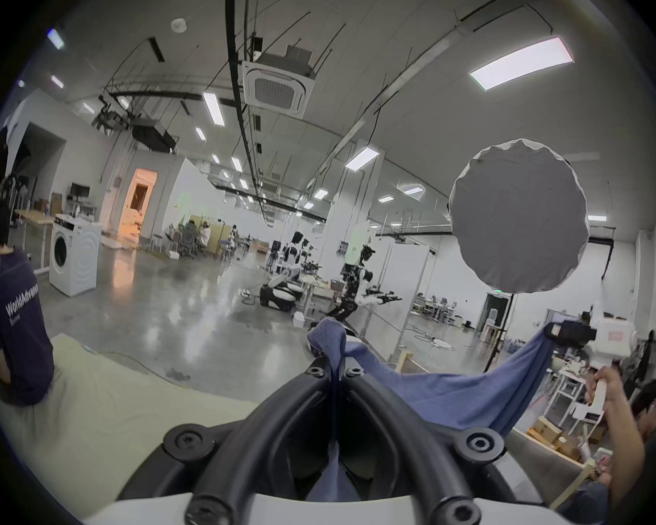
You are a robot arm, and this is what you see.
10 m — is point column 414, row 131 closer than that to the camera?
Yes.
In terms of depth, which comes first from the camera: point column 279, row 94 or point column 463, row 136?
Point column 279, row 94.
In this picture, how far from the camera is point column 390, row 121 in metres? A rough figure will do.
4.5 m.
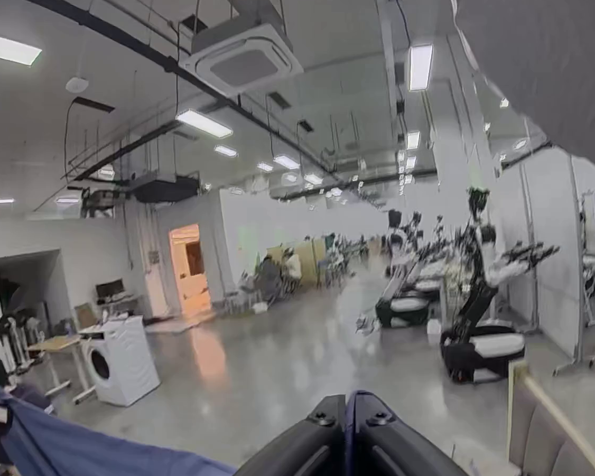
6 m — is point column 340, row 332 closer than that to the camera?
Yes.
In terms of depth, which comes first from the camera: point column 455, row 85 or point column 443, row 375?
Point column 443, row 375.
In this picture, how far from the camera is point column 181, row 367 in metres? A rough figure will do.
3.7 m.
